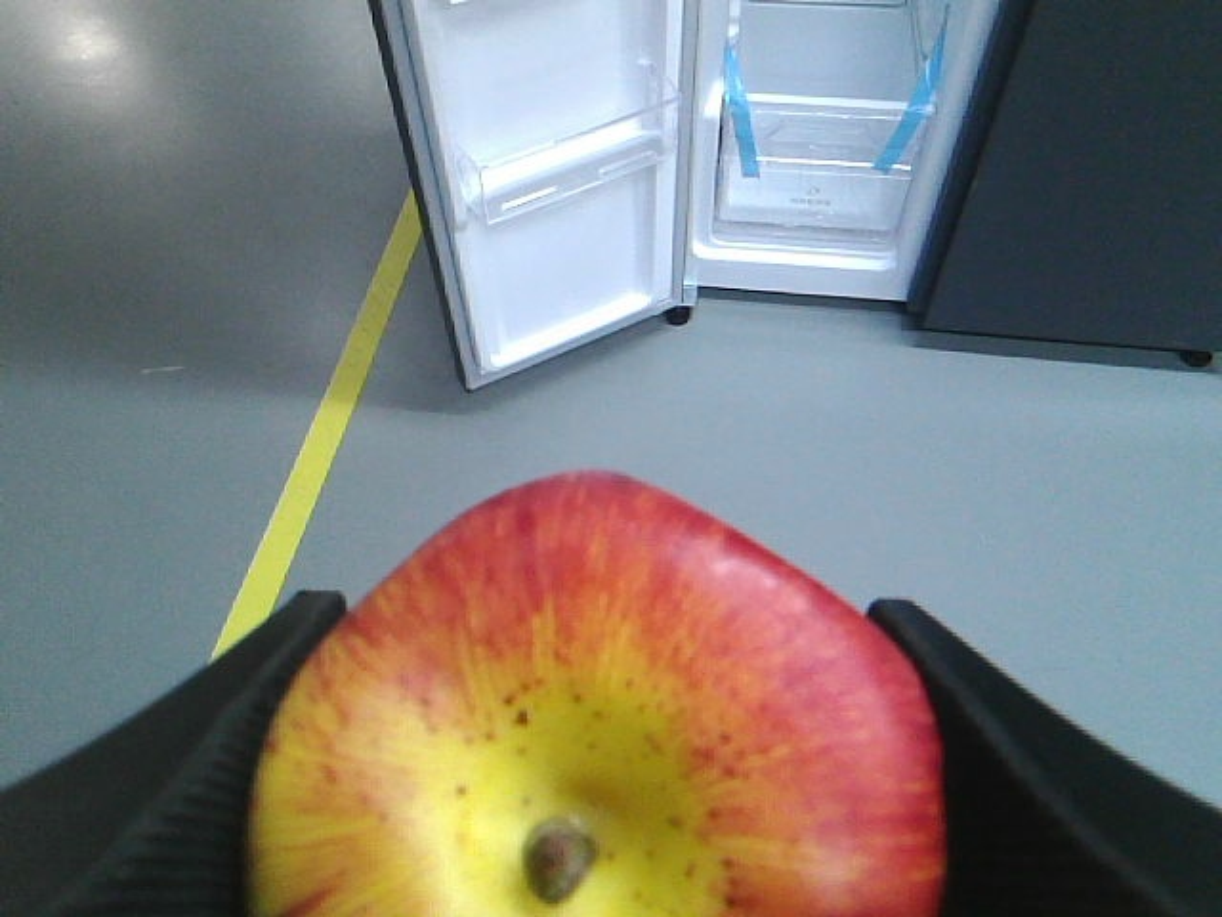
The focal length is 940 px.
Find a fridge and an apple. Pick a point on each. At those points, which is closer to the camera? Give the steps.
Fridge: at (617, 157), depth ≈ 121.6 cm
Apple: at (596, 707), depth ≈ 8.9 cm
Compare the depths: 8.9 < 121.6
Closer to the camera: apple
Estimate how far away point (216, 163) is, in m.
1.92
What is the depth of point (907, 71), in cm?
147.6
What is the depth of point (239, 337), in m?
1.61
